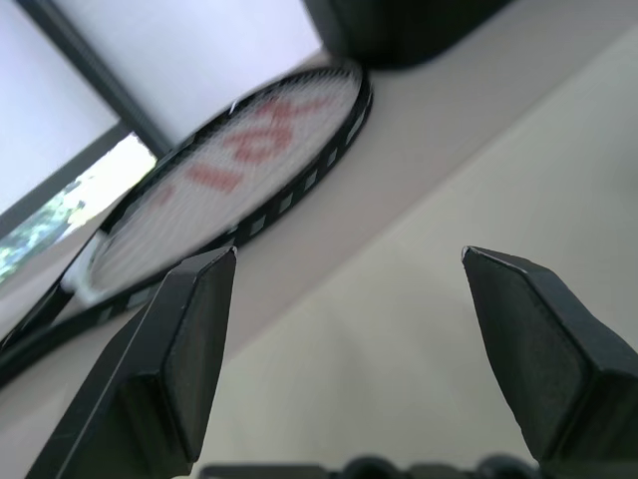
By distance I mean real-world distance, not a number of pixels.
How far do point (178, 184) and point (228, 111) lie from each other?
106 mm

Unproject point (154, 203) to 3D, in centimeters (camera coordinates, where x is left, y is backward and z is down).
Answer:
(16.1, -38.2, -3.6)

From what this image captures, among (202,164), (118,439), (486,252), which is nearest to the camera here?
(118,439)

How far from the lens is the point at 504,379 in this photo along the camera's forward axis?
83 millimetres

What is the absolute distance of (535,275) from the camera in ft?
0.249

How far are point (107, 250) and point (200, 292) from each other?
0.323m

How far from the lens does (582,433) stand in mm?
64

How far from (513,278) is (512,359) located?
0.054ft

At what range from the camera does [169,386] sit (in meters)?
0.060

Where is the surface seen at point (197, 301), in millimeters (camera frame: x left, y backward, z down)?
(22, -73, 11)

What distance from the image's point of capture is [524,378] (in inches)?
2.95

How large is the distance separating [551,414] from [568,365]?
11 millimetres

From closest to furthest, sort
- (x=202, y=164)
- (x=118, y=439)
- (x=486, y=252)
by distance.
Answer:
(x=118, y=439), (x=486, y=252), (x=202, y=164)

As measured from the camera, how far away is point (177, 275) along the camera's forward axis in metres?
0.077

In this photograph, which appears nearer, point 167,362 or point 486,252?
point 167,362

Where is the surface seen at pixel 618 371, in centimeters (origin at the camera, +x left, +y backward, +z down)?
(-4.4, -5.8, 2.0)

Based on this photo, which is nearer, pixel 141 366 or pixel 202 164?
pixel 141 366

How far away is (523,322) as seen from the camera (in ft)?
0.247

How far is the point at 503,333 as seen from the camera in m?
0.083

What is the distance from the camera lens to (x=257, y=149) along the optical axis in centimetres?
35.1

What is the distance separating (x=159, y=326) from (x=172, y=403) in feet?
0.040

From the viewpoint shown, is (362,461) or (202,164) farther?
(202,164)

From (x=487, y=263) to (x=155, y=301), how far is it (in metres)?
0.071
